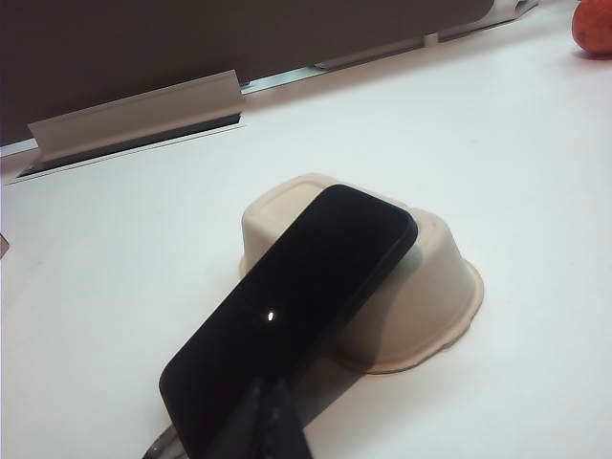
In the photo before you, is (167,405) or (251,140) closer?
(167,405)

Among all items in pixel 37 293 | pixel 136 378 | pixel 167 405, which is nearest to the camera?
pixel 167 405

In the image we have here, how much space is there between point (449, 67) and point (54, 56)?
0.61 meters

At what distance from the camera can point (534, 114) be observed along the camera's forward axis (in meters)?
0.44

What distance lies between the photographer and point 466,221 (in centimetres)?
33.1

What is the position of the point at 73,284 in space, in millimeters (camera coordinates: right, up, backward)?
(-216, -51, -396)

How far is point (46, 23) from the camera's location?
2.188 ft

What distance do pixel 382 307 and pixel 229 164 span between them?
35.0 centimetres

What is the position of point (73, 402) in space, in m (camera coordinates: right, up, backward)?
(-0.153, -0.112, -0.281)

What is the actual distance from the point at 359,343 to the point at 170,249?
0.23 metres

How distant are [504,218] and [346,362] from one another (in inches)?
6.48

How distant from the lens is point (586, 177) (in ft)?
1.10

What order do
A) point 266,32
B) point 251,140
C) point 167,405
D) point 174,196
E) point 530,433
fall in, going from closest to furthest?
1. point 530,433
2. point 167,405
3. point 174,196
4. point 251,140
5. point 266,32

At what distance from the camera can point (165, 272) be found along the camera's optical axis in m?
0.38

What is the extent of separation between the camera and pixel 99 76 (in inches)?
28.32

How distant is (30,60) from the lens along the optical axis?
2.295 ft

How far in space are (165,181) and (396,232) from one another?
390mm

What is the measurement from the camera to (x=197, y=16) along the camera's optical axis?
0.67 m

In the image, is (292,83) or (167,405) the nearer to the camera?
(167,405)

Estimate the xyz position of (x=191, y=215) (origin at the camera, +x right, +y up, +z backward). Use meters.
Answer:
(-0.123, 0.013, -0.447)

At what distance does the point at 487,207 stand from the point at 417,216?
0.11 m

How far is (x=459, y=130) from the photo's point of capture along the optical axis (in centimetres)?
45.0

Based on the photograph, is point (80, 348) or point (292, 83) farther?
point (292, 83)
